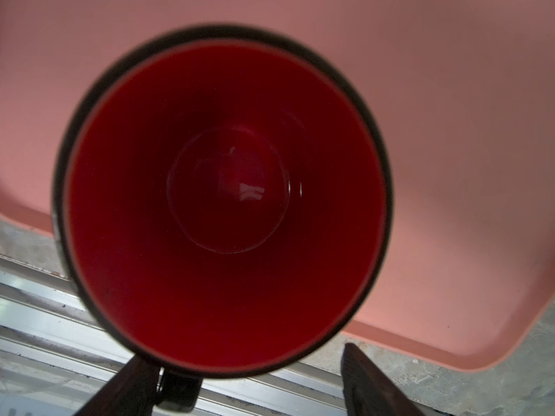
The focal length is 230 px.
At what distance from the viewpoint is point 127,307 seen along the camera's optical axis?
0.220 ft

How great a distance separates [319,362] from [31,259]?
0.220 m

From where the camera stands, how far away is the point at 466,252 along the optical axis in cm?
18.8

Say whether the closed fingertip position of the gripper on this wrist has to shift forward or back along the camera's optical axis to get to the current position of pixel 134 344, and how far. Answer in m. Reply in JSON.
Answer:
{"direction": "back", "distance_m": 0.028}

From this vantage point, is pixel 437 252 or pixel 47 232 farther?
pixel 437 252

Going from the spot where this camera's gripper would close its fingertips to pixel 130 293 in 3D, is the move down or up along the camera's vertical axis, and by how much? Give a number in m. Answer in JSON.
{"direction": "up", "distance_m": 0.029}

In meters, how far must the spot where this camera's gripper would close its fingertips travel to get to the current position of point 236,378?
0.021

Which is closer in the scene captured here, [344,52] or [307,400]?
[344,52]

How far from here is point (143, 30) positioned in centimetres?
11.9

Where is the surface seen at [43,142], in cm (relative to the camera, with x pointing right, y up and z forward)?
(-13.2, 3.5, 11.7)

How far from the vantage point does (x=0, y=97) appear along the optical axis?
10.9 centimetres

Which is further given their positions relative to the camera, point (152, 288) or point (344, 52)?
point (344, 52)

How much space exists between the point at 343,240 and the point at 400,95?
0.111 m

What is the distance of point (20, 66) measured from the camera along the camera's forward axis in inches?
4.29

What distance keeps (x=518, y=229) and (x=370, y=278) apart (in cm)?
18.5

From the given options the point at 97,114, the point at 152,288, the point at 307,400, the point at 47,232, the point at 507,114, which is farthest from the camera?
the point at 307,400

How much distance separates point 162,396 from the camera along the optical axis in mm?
76

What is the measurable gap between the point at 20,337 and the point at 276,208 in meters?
0.198

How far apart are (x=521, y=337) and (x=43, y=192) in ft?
1.135

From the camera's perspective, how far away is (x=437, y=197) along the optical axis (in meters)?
0.174

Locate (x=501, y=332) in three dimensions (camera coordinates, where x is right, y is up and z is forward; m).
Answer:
(0.176, -0.094, 0.207)

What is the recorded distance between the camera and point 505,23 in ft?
0.519

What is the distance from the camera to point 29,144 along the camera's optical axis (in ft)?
0.379

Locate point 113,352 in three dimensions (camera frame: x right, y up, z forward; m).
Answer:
(-0.120, -0.099, 0.150)

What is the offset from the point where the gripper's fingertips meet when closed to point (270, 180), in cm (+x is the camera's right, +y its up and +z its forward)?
(0.9, 7.1, 5.1)

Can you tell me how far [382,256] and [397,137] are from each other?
0.367 ft

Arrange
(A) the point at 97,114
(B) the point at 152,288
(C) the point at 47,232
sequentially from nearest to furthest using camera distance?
1. (A) the point at 97,114
2. (B) the point at 152,288
3. (C) the point at 47,232
